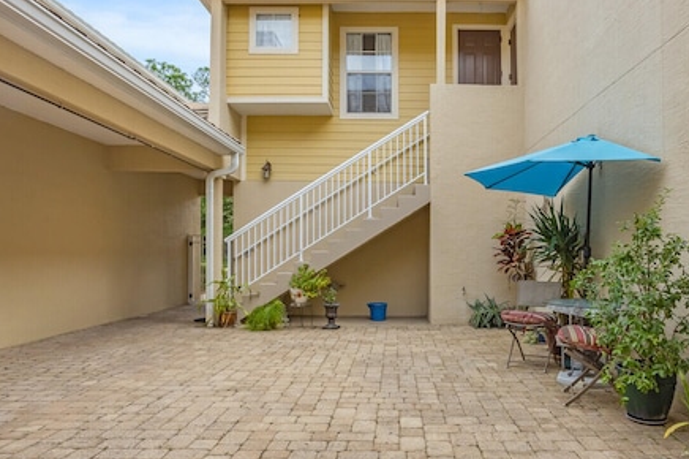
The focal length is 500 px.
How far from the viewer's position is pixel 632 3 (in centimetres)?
450

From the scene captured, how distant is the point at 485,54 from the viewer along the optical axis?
9.74 metres

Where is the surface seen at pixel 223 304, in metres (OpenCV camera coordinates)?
(-1.84, 1.17, 7.91)

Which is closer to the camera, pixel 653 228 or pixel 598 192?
pixel 653 228

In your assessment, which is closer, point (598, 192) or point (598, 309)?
point (598, 309)

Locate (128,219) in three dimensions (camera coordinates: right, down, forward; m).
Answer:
(-3.81, -0.16, 9.41)

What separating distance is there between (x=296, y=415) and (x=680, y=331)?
2.76 metres

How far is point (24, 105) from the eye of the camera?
630 cm

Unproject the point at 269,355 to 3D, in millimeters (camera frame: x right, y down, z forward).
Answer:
(-846, 1454, 5819)

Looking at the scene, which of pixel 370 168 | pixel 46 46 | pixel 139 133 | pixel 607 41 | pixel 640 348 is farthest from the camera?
pixel 370 168

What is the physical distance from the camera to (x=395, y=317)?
9.06 m

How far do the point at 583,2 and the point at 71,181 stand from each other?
7312 millimetres

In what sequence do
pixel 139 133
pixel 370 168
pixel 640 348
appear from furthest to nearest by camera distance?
pixel 370 168
pixel 139 133
pixel 640 348

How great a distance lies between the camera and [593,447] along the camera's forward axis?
115 inches

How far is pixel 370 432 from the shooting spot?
328 centimetres

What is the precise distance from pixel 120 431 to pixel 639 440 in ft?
11.1

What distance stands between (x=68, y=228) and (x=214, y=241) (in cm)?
201

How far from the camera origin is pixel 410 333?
7.17 meters

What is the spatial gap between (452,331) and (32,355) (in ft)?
17.3

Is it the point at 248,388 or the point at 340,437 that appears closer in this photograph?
the point at 340,437

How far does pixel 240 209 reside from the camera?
379 inches

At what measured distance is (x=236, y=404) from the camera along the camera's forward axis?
3954 mm

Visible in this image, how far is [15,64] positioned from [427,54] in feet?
23.9
